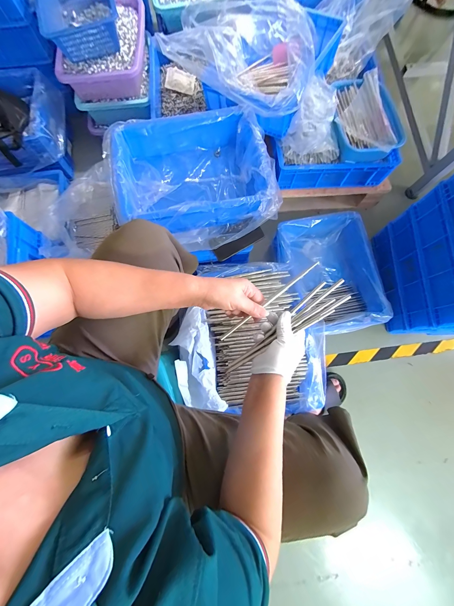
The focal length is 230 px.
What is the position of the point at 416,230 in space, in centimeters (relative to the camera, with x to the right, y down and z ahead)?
(60.3, -23.0, 74.5)

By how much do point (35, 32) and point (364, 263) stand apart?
1380 millimetres

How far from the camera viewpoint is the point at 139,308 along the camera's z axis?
1.207ft

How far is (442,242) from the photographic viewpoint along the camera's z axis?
661mm

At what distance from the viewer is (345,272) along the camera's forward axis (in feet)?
2.96

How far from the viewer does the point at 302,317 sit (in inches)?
16.18

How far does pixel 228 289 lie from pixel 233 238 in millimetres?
309

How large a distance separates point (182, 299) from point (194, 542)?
272 millimetres

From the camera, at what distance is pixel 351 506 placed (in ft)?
1.13

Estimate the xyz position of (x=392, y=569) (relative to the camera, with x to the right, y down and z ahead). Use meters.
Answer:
(0.577, 0.926, 0.815)

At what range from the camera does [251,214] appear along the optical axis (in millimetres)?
689

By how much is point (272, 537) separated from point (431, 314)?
0.74m

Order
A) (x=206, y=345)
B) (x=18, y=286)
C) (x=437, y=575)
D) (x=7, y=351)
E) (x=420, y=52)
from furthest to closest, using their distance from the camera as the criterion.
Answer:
(x=420, y=52), (x=437, y=575), (x=206, y=345), (x=18, y=286), (x=7, y=351)

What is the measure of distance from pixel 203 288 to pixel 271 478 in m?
0.28

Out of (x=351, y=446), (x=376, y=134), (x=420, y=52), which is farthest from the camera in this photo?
(x=420, y=52)

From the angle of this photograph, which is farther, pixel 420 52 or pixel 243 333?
pixel 420 52

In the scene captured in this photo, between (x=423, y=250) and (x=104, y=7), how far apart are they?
4.239 feet

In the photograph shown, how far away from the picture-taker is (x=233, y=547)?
0.24 m

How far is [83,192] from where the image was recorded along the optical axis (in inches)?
32.74

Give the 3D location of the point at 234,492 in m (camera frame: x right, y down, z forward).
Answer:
(0.011, 0.264, 0.327)

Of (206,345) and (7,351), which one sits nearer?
(7,351)

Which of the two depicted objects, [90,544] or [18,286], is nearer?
[90,544]

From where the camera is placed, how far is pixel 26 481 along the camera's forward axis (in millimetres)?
166
